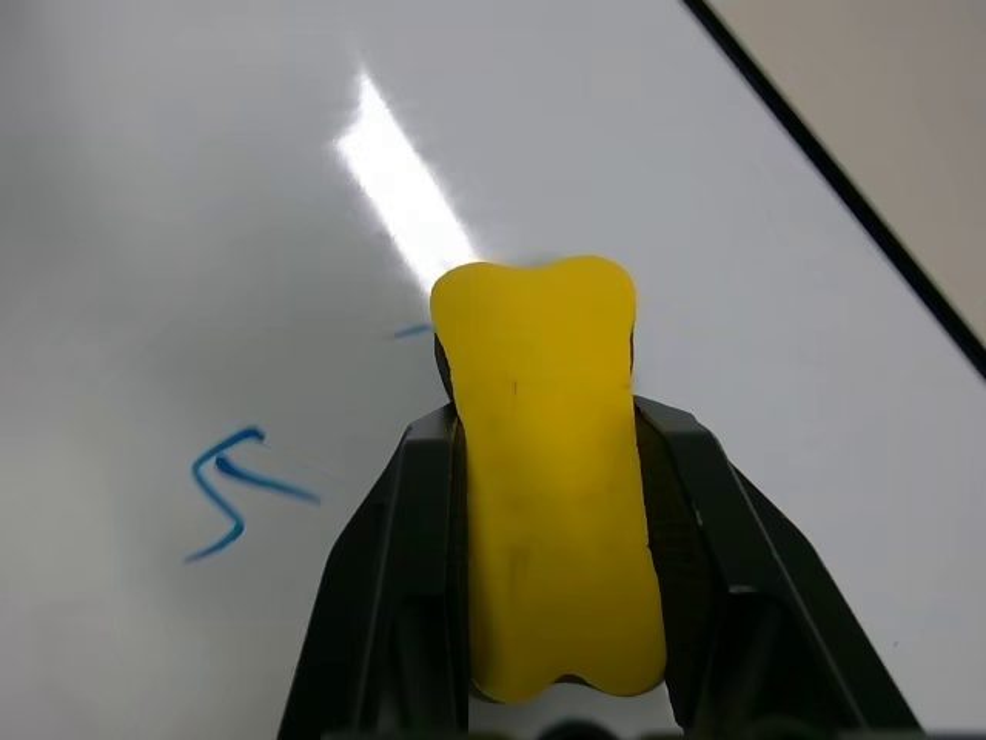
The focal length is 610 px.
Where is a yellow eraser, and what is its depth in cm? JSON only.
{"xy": [535, 338], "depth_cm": 9.1}
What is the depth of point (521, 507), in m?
0.08
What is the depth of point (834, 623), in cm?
6.0
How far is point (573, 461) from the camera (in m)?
0.08
